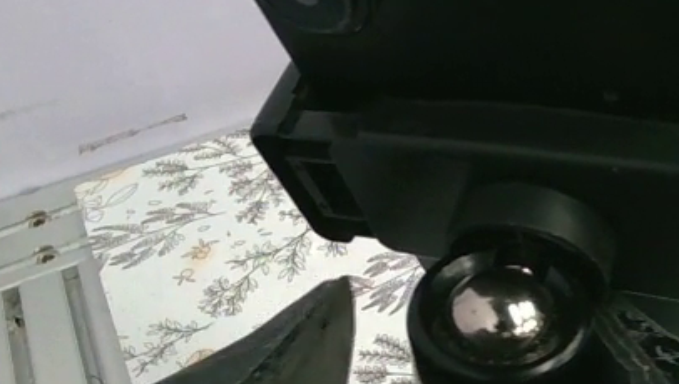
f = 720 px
| distant one of the spot at pixel [328, 57], the spot at pixel [413, 267] | the spot at pixel [413, 267] |
| the spot at pixel [122, 266] or the spot at pixel [517, 231] farther away | the spot at pixel [122, 266] |
| measured depth of the spot at pixel [251, 10] | 429 mm |
| farther one between the spot at pixel [587, 371] and the spot at pixel [131, 25] | the spot at pixel [131, 25] |
| distance between the spot at pixel [587, 371] and the spot at pixel [251, 10] | 361 mm |
